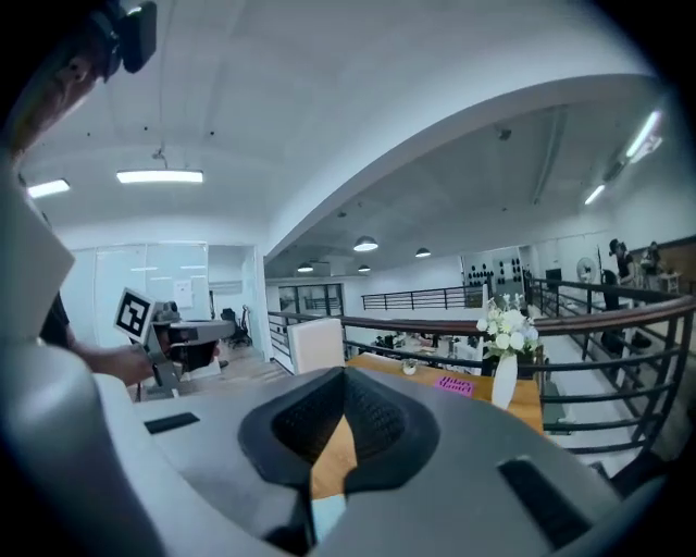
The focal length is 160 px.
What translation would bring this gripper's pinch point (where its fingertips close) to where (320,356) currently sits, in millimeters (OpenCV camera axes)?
(-118, 279, 623)

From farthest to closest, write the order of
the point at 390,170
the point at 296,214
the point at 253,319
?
the point at 253,319
the point at 296,214
the point at 390,170

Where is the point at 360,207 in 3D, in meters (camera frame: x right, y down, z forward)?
(0.331, -1.921, 3.823)

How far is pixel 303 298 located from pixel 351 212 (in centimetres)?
357.1

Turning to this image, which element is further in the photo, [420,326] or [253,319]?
[253,319]

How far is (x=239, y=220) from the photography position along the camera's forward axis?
8.998 feet

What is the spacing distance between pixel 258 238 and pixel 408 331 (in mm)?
3160

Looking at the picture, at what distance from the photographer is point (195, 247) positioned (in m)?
2.233

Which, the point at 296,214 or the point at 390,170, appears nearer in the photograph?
the point at 390,170

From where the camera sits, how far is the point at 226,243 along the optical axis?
101.75 inches

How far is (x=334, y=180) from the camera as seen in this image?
1374 millimetres

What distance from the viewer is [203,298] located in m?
2.270

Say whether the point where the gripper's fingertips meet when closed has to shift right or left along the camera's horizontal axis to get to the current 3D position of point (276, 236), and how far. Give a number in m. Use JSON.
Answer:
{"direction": "left", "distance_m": 1.165}

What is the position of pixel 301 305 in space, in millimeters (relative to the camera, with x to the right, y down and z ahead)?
(-1686, 745, 5993)

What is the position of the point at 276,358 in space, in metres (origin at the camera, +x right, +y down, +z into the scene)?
(-1.359, 1.418, 2.900)

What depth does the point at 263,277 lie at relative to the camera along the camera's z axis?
298.8 centimetres

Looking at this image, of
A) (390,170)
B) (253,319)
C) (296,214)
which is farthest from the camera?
(253,319)

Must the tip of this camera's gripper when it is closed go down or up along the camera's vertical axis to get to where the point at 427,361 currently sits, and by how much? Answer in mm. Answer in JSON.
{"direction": "down", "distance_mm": 411}

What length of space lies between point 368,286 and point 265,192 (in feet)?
18.550

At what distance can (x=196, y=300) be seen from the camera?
7.128 ft

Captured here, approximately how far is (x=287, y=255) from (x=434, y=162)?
4918 millimetres

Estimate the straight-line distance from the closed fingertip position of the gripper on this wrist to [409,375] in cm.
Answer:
81.8

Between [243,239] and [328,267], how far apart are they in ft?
11.170

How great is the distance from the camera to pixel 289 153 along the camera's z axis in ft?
7.095

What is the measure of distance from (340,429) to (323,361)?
1.063 ft

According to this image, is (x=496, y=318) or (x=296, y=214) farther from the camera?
(x=296, y=214)

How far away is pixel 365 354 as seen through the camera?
3.603ft
